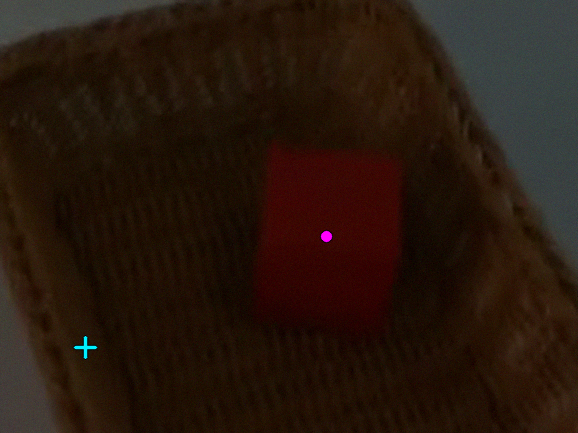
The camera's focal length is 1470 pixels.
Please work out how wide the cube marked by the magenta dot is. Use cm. 4.9 cm
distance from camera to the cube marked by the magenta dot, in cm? 51.3 cm
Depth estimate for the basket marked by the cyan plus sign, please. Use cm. 51.6 cm
